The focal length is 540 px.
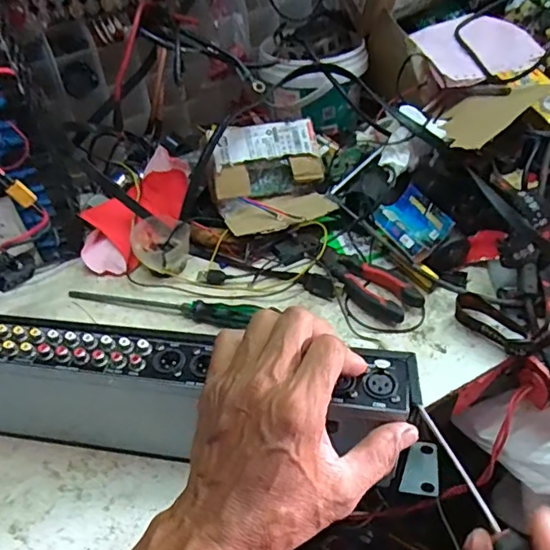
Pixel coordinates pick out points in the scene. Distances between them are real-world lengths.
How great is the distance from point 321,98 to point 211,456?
508 mm

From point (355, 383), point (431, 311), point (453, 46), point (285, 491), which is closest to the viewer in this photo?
point (285, 491)

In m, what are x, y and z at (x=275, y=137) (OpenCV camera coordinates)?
(0.000, -0.157, 0.616)

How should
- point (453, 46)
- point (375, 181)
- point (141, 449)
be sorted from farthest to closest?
point (453, 46), point (375, 181), point (141, 449)

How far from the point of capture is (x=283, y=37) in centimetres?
72.3

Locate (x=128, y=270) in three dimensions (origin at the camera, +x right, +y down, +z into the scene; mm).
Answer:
(-166, -5, 607)

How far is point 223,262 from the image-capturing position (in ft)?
1.996

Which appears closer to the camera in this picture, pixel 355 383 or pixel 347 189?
pixel 355 383

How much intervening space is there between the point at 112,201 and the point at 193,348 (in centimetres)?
31.8

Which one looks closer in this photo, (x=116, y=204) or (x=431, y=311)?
(x=431, y=311)

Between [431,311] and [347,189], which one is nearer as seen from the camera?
[431,311]

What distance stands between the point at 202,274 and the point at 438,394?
0.895 ft

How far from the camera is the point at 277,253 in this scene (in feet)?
1.974

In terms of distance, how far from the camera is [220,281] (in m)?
0.587

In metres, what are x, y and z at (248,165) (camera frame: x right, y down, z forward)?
(-0.030, -0.124, 0.612)

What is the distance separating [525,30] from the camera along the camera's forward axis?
0.678 m

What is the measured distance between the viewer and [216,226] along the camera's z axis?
61.8 cm

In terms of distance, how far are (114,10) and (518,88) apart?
48.5cm

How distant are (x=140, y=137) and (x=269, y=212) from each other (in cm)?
21.7

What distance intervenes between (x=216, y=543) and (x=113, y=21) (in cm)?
59.5

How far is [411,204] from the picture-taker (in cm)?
59.0

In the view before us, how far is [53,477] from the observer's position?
0.435 m

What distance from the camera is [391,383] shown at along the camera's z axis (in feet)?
1.155
